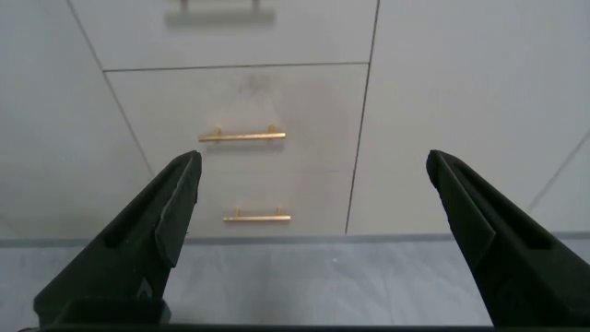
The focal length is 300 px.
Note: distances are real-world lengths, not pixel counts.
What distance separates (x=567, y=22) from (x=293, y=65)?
1.283 ft

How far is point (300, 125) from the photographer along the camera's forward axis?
0.546 metres

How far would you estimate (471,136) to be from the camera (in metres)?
0.574

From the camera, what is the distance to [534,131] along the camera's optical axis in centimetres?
56.8

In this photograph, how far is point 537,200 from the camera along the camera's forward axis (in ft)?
2.373

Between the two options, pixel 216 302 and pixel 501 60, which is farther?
pixel 216 302

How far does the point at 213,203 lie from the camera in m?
0.702

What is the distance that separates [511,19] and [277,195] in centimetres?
51.4

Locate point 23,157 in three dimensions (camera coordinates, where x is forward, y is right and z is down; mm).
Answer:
(594, -535, -13)

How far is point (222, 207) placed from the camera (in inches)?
28.27

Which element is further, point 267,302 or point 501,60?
point 267,302

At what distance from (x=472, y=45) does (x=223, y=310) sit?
0.769 m

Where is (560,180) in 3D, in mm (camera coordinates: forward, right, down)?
(671, 601, 37)

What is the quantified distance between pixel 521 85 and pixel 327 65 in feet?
1.072

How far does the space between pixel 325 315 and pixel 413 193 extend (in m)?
0.366

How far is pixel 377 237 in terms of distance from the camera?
2.795 feet

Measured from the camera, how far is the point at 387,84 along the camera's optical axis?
1.603 ft

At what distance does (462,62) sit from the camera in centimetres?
46.3

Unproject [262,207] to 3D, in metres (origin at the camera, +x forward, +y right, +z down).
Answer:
(0.717, -0.074, 0.102)

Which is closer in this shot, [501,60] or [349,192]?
[501,60]

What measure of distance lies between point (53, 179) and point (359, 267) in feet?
2.483
